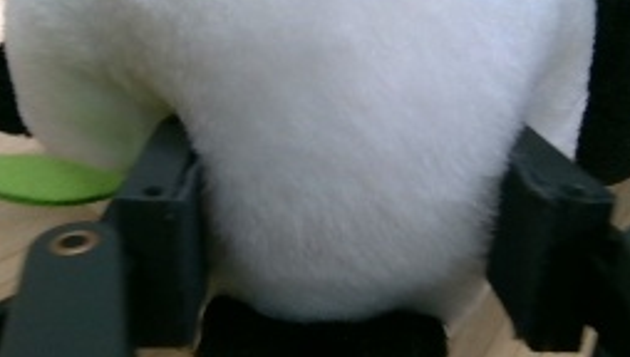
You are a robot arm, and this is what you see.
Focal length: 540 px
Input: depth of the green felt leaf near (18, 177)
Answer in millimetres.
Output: 109
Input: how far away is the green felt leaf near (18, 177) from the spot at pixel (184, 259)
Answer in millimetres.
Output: 57
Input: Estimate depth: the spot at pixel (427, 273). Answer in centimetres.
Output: 8.9
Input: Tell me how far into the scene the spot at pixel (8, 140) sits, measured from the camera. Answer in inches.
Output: 6.6
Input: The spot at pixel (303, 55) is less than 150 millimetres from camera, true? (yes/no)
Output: Yes
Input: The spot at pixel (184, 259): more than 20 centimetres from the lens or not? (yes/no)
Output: No
